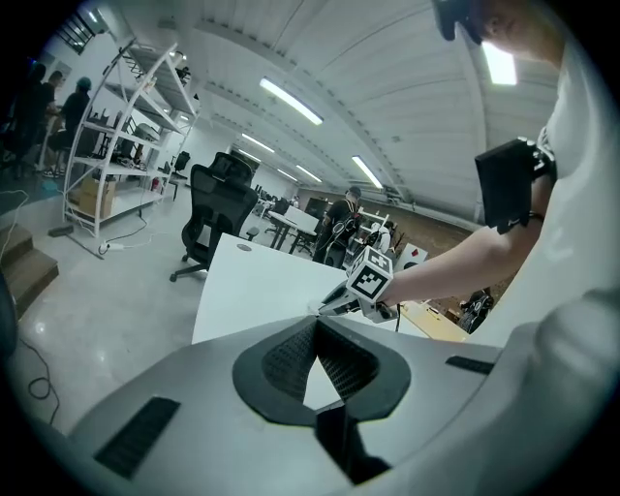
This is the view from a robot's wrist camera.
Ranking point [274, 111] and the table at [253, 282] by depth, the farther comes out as point [274, 111].
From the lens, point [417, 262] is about 9.2 ft away.
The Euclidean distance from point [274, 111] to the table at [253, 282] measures 13.5 ft.
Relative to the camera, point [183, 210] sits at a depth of 8.0 ft.
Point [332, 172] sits 15.8 ft from the camera.
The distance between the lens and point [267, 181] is 17.6 ft.
